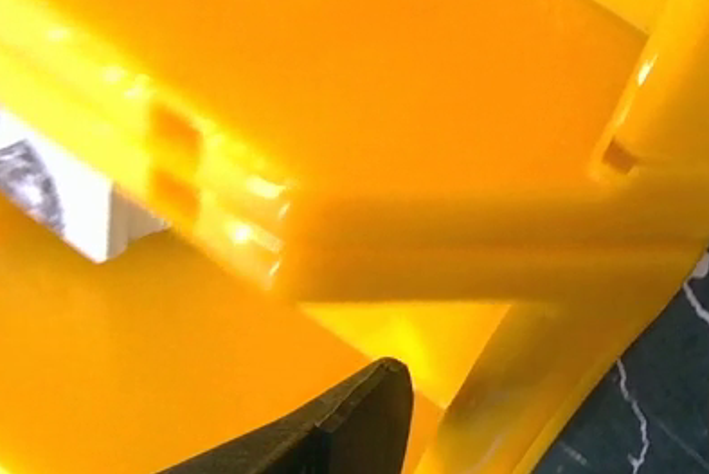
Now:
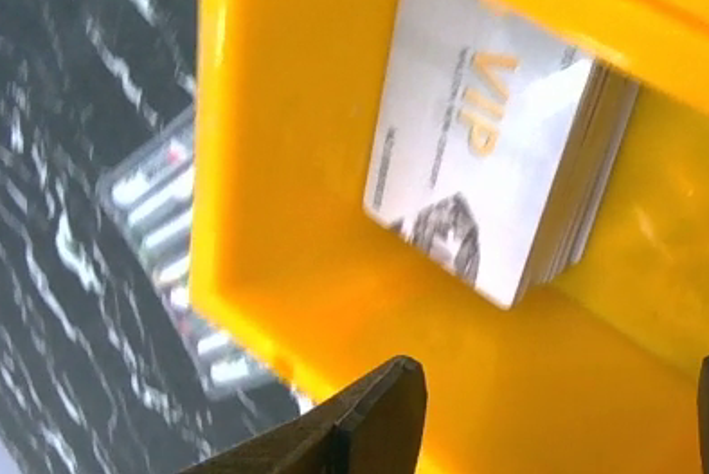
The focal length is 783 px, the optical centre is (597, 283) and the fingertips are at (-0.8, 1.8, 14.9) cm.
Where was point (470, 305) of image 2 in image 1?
[69, 254]
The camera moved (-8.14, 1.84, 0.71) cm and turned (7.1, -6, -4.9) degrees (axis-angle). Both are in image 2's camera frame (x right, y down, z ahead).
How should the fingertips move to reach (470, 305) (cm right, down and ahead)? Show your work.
Match in image 1: (69, 254)
Lens distortion: small
With the camera's turn undone = (69, 254) rotated by (-7.1, 6, 4.9) degrees = (181, 311)
Parallax in x = 181 − 470 = -289 px
Pixels from centre = 181 − 597 = -416 px
Depth = (focal length × move right − pixels from centre × move ahead) / parallax = (783 × (-8.14) − (-416) × 0.71) / (-289) = (-6373.62 − (-295.36)) / (-289) = -6078.26 / (-289) = 21.0 cm
Right of the camera = (x − centre x) × depth / focal length = (470 − 597) × 21.0 / 783 = -3.4 cm
Down from the camera = (y − centre y) × depth / focal length = (305 − 283) × 21.0 / 783 = 0.6 cm
Offset = (right, down, depth) − fingertips = (-3.4, 0.6, 21.0) − (-0.8, 1.8, 14.9) = (-2.6, -1.2, 6.1) cm
Between the fingers? no
